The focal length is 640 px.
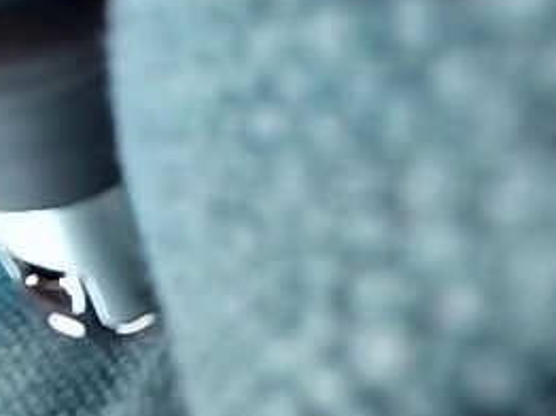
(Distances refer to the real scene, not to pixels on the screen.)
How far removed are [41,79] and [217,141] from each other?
0.96 inches

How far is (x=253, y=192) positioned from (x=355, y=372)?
0.063 ft

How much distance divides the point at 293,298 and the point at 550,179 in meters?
0.027

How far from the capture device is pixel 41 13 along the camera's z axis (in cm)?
6.6

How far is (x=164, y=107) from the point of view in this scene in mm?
64

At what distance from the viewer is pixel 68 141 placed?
0.261 feet

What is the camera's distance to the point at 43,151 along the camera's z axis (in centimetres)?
8.0

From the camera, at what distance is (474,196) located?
0.049 m

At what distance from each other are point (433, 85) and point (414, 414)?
0.031m

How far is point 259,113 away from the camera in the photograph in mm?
60

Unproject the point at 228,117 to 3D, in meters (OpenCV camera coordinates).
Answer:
(-0.005, -0.009, 0.062)

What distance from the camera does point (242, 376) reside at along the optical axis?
69mm

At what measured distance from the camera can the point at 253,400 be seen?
6.9 centimetres

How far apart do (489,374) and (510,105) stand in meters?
0.026

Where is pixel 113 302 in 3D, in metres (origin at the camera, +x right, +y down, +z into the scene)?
(-0.022, 0.012, 0.087)

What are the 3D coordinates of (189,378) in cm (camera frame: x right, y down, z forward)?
(-1.0, 1.8, 7.2)

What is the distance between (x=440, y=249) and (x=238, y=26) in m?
0.028

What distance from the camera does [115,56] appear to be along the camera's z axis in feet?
0.212
